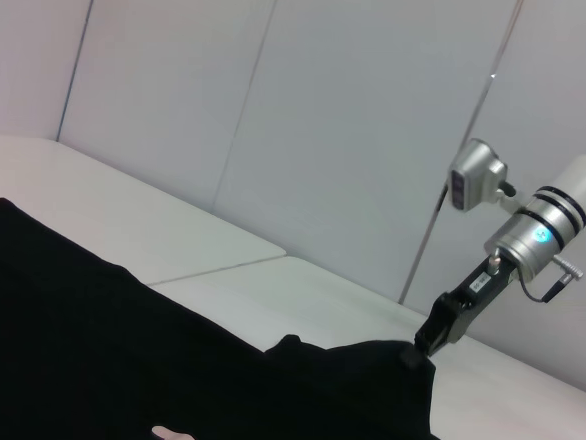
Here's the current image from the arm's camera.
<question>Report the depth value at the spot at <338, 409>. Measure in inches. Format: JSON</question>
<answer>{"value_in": 20.7}</answer>
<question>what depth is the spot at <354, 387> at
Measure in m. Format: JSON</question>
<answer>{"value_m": 0.579}</answer>
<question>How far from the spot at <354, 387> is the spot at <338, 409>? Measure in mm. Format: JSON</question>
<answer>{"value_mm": 56}</answer>
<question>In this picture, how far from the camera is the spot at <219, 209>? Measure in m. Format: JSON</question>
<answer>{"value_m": 1.039}</answer>
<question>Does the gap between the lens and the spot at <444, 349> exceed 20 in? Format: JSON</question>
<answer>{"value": true}</answer>
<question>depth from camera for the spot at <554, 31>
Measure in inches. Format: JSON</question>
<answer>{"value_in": 31.9}</answer>
